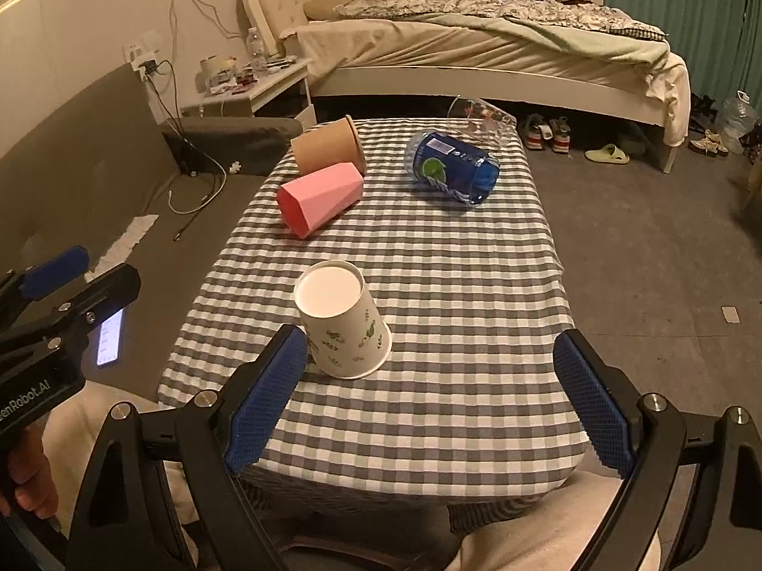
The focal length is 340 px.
i wonder if the blue-labelled bottle is wider than 200 mm
(a) Yes
(b) No
Answer:
(b) No
distance camera the brown paper cup at x=332, y=144
(a) 414 mm
(b) 264 mm
(c) 168 mm
(d) 107 mm
Answer:
(a) 414 mm
What is the real-world size of the blue-labelled bottle at its longest?
(a) 85 mm
(b) 122 mm
Answer:
(b) 122 mm
How far does the white paper cup at x=350, y=339 lie from the point of view of this shot?
(a) 375 mm
(b) 233 mm
Answer:
(b) 233 mm
